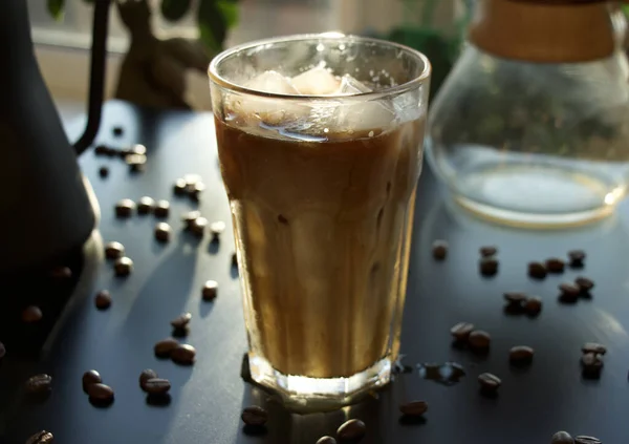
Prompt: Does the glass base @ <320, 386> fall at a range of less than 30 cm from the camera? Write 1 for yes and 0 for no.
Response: 0

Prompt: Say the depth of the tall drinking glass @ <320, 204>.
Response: 46.0 cm

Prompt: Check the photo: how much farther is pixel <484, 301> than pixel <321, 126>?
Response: 11.3 cm

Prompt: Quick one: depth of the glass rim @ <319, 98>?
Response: 43.9 cm

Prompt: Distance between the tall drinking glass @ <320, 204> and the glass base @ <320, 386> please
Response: 8.2 cm

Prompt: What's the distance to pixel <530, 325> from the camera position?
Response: 54.1 cm

